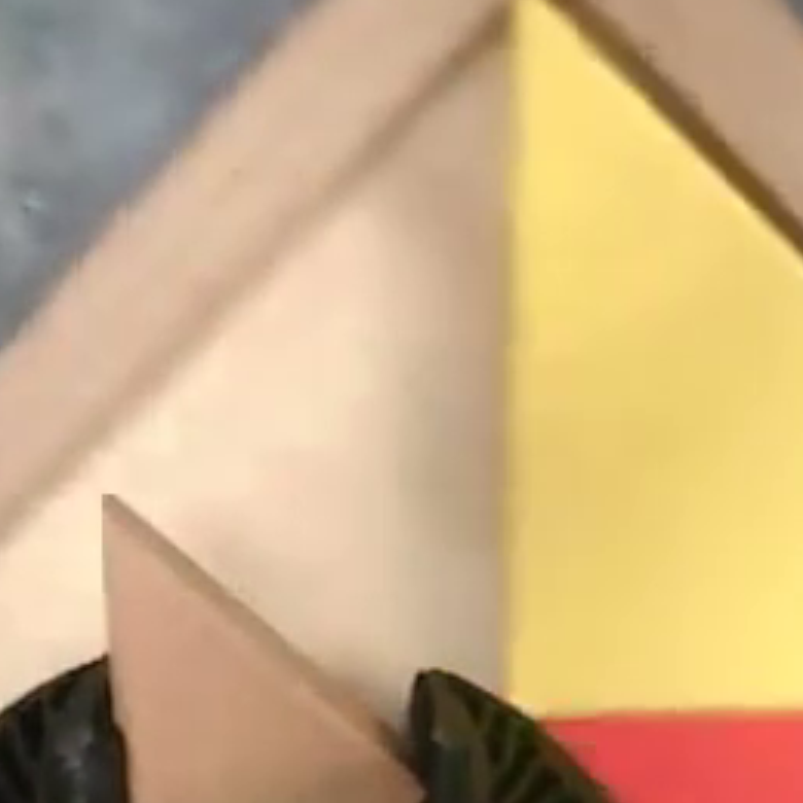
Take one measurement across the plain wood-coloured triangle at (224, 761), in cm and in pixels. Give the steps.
Physical size: about 2.4 cm
Edge pixels: (128, 768), (396, 750)
Apparent size = sqrt((396 - 128)^2 + (768 - 750)^2) = 269 px
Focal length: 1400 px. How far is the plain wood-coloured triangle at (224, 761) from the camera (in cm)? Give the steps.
Distance from the camera = focal length * physical size / apparent size = 1400 * 2.4 / 269 = 12.5 cm
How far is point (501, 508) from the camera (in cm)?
14.4
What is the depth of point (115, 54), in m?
0.12
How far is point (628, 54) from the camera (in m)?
0.12
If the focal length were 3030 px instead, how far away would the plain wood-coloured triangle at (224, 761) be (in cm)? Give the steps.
Distance from the camera = focal length * physical size / apparent size = 3030 * 2.4 / 269 = 27.0 cm
